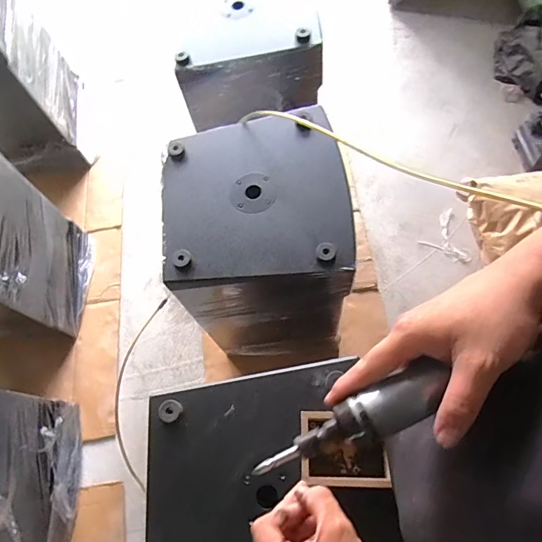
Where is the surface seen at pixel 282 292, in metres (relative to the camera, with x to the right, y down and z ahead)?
(0.025, 0.048, 0.921)

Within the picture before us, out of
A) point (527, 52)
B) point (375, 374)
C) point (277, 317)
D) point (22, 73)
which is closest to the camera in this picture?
point (375, 374)

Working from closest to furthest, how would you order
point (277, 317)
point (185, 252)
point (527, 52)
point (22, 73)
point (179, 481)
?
point (179, 481)
point (185, 252)
point (277, 317)
point (22, 73)
point (527, 52)

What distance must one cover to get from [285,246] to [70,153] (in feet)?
3.927

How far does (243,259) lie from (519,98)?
150.0cm

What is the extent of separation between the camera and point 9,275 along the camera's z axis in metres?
1.175

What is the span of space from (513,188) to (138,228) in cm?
126.2

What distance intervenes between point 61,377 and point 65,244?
46.2 cm

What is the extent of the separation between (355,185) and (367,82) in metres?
0.563

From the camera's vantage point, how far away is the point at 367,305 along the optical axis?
1459 millimetres

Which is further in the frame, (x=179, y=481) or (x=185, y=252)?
(x=185, y=252)

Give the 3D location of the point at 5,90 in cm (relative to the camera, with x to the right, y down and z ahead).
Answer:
(-87.0, -59.0, 137.7)

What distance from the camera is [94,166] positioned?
1728 millimetres

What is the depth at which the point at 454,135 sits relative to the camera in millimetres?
1726

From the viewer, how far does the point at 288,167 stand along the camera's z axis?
3.007 feet

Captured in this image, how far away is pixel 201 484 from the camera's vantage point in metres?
0.680

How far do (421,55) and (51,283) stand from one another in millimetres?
1717

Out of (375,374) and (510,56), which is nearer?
(375,374)

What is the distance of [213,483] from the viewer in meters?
0.683

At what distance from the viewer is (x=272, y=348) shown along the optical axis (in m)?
1.345

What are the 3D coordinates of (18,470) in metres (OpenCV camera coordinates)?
(-0.674, 0.534, 1.080)

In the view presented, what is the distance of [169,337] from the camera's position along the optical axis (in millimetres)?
1451

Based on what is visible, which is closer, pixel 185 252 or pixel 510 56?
pixel 185 252
